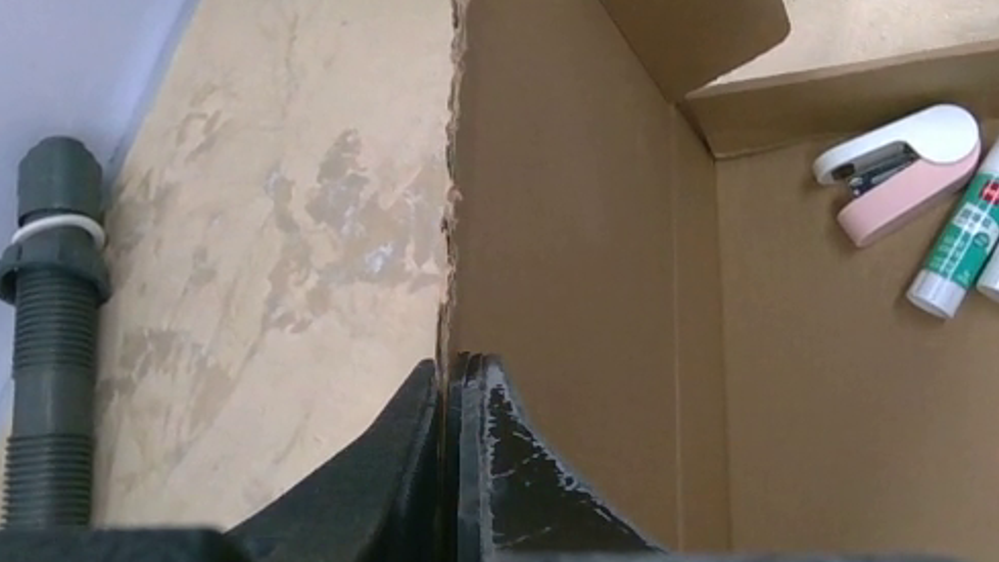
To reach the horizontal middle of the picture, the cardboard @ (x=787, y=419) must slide left.
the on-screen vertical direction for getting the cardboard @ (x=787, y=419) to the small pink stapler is up
